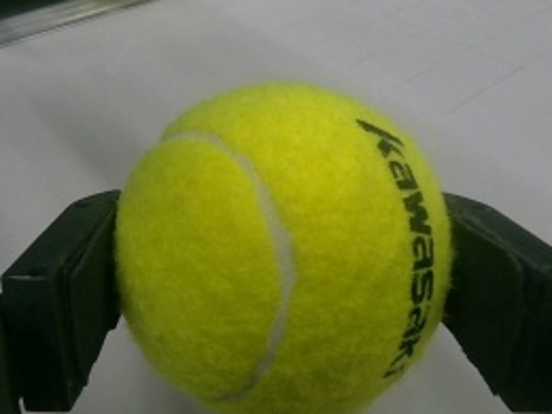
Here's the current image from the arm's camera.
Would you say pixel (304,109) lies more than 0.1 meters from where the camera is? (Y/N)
N
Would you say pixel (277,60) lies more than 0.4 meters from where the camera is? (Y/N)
N
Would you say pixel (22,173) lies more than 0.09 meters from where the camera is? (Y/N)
Y
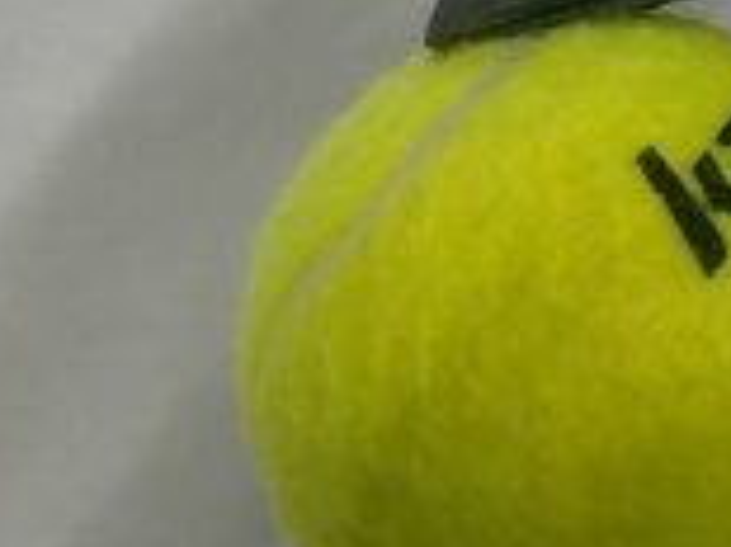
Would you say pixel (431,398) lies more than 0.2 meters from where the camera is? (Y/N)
N
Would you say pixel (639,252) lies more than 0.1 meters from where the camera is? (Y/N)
N
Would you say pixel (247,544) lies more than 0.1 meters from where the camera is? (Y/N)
Y
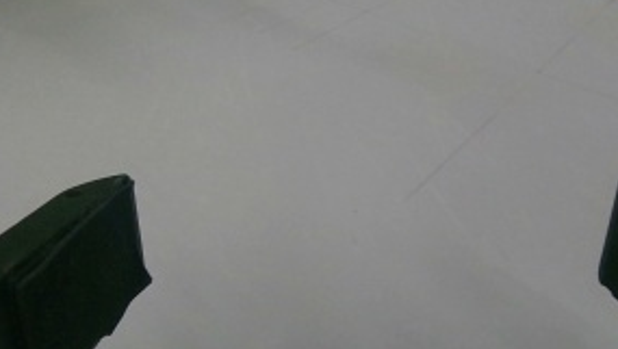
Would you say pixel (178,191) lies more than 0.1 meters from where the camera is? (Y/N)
Y
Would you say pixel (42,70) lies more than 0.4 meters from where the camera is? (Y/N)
N
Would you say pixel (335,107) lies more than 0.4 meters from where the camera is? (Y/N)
N
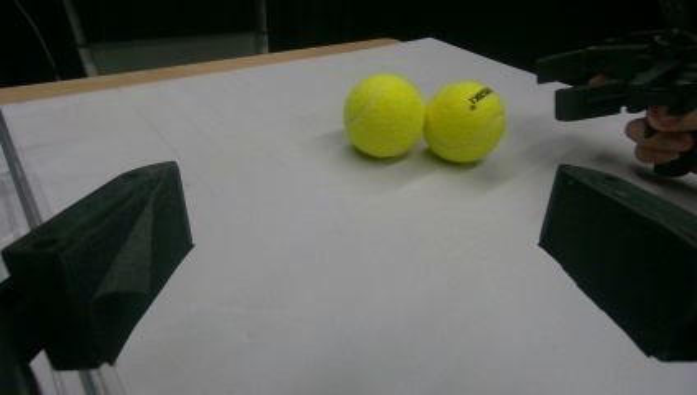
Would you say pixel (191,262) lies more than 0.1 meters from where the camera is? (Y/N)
Y
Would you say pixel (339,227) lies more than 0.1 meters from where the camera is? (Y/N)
Y
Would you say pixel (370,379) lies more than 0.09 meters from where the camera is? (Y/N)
Y
